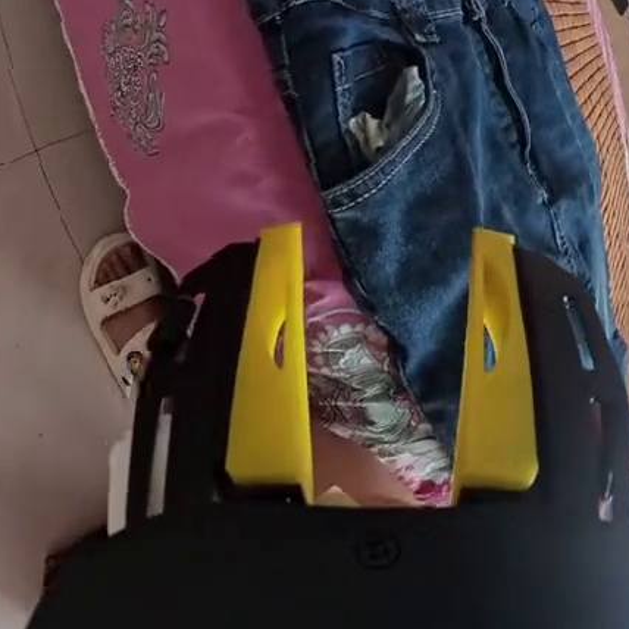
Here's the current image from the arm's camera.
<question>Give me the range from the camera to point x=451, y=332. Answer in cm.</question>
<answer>22.6 centimeters</answer>
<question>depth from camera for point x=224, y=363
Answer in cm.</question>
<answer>8.5 centimeters</answer>
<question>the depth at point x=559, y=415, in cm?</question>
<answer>6.8 centimeters</answer>
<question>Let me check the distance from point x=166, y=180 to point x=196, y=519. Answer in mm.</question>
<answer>269 millimeters</answer>
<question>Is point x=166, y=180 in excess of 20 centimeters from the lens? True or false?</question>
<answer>true</answer>
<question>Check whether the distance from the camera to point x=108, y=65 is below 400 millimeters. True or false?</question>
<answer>true</answer>
